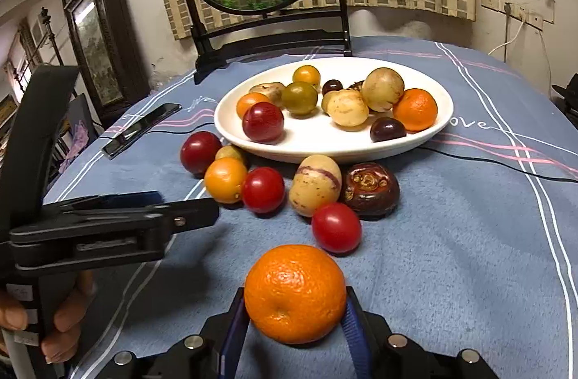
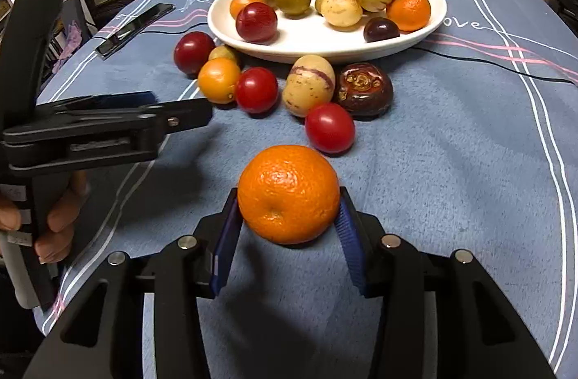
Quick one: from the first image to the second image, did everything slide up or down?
up

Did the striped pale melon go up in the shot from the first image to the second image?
yes

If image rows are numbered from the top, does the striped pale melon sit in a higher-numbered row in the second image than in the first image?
no

